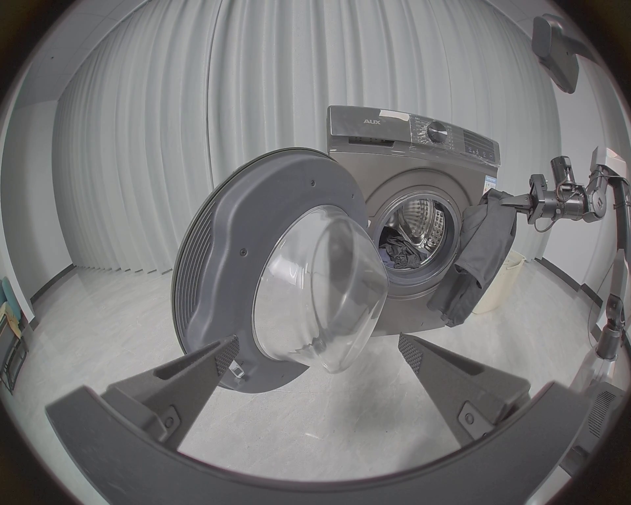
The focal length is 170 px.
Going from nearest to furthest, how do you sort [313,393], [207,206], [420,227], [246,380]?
1. [207,206]
2. [246,380]
3. [313,393]
4. [420,227]

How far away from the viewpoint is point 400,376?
1.697 ft

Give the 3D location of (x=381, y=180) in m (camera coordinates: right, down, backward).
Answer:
(0.174, -0.190, -0.416)

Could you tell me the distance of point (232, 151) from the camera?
799 millimetres

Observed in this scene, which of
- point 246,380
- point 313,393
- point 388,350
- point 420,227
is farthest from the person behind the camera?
point 420,227

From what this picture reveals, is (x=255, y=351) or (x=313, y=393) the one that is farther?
(x=313, y=393)

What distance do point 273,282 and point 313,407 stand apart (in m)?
0.54

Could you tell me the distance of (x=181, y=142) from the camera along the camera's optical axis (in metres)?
0.71

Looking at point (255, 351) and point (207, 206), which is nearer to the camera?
point (207, 206)

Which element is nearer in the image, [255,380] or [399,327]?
[255,380]

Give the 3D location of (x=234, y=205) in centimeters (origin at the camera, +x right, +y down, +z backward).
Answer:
(-7.1, -4.1, -14.0)

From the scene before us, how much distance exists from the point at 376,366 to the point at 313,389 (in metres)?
0.26

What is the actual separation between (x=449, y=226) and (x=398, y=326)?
45.0 centimetres

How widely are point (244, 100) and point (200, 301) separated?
103.5 centimetres

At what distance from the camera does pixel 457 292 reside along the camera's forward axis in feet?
1.25

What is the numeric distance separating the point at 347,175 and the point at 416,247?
0.70m

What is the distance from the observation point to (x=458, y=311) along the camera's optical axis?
1.261 ft

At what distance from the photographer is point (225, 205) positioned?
0.466 ft

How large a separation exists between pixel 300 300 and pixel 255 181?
0.14 metres

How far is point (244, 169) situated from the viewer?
0.505 ft

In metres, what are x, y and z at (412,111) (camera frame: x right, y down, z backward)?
(0.544, -0.785, -0.702)

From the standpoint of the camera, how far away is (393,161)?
15.40 inches

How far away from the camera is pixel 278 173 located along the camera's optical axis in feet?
0.54
